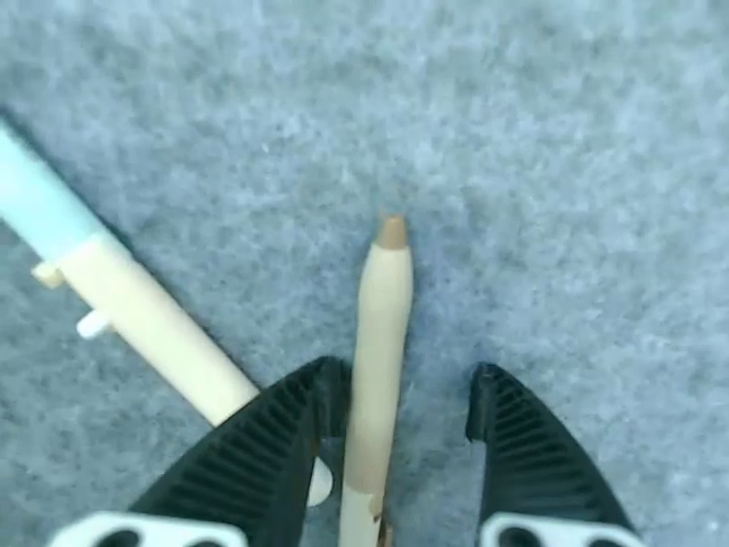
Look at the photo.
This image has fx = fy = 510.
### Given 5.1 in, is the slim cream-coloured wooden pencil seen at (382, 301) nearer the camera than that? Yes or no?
yes

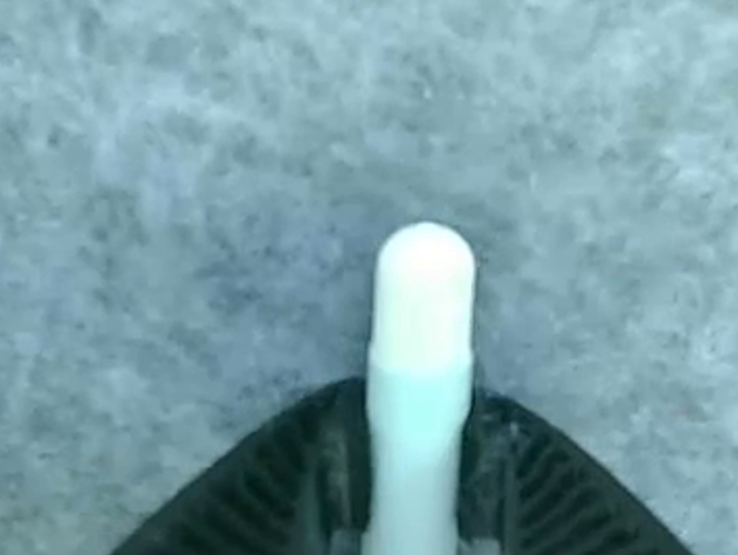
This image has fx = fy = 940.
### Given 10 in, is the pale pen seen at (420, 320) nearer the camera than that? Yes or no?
yes

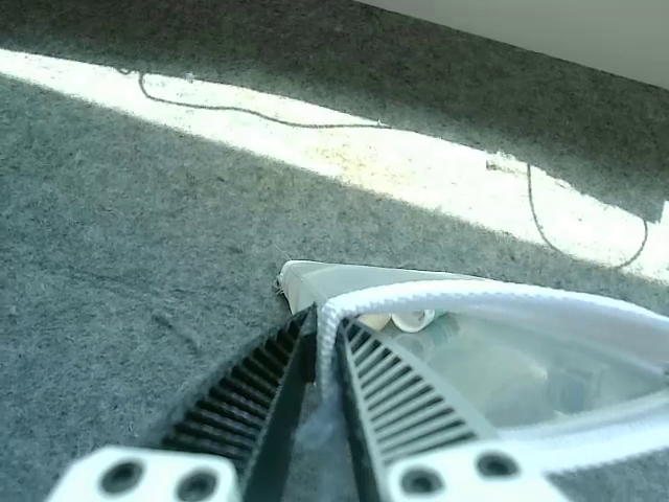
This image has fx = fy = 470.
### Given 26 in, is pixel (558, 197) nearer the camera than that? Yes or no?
yes

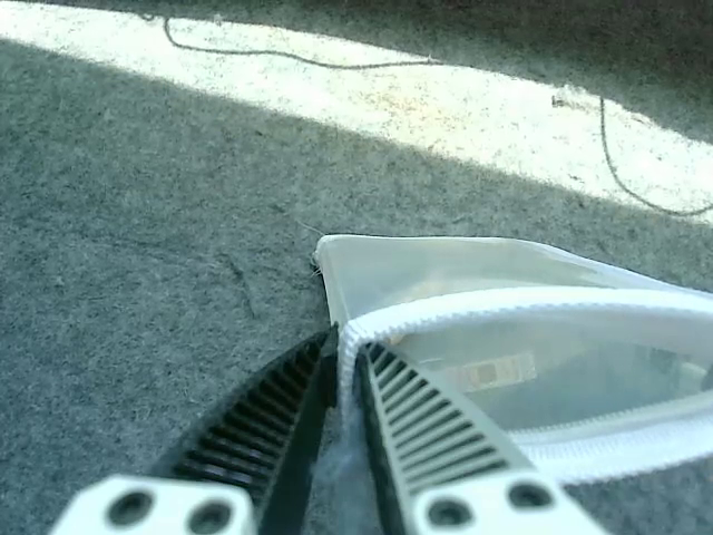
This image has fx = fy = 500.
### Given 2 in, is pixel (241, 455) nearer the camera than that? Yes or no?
no

